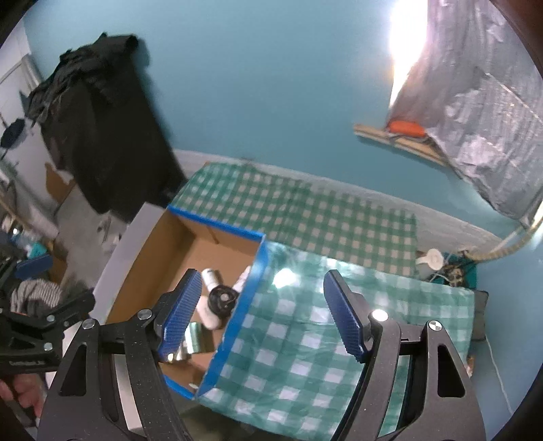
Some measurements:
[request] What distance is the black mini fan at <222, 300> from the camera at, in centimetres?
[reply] 36.3
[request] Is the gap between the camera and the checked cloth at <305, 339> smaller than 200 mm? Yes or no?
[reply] no
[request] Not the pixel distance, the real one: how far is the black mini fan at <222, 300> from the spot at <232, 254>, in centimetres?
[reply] 11.9
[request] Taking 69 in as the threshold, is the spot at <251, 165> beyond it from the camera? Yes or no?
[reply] no
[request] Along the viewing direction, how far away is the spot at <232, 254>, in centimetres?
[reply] 45.6
